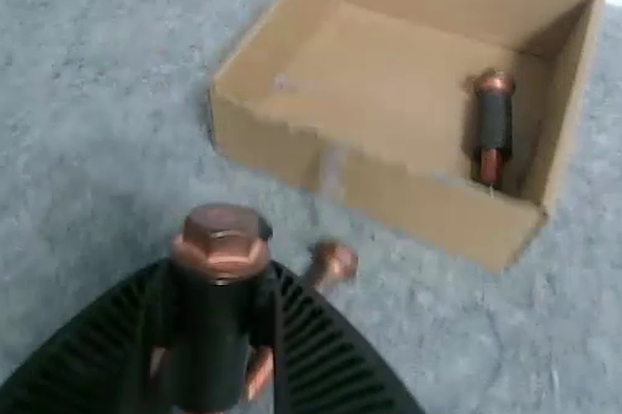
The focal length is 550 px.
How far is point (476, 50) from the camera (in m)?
0.332
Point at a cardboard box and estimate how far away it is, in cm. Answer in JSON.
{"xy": [376, 182], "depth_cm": 24.2}
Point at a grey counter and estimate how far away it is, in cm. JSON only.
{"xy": [21, 58], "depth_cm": 35.0}
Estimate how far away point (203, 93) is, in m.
0.325
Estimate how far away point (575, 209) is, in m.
0.267
